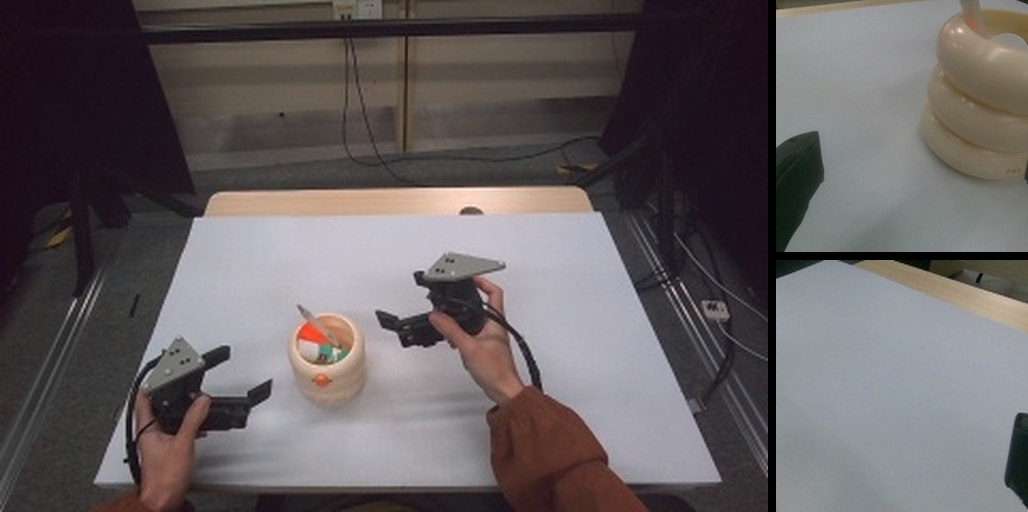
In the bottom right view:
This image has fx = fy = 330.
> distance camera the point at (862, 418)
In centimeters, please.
26.0
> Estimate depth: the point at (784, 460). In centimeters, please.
22.3
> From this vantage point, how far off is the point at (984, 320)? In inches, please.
15.0
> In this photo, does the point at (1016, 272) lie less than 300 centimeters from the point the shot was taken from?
yes
